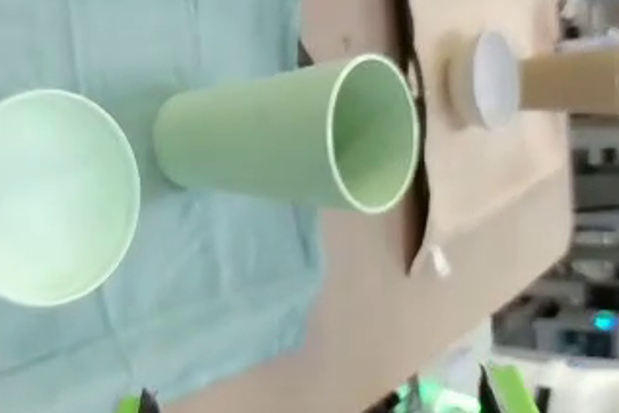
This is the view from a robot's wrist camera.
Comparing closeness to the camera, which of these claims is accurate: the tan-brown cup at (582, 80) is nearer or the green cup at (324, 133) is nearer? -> the green cup is nearer
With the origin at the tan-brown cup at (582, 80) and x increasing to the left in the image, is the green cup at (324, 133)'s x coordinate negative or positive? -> positive
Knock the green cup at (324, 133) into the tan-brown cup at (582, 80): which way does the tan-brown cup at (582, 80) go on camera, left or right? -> right
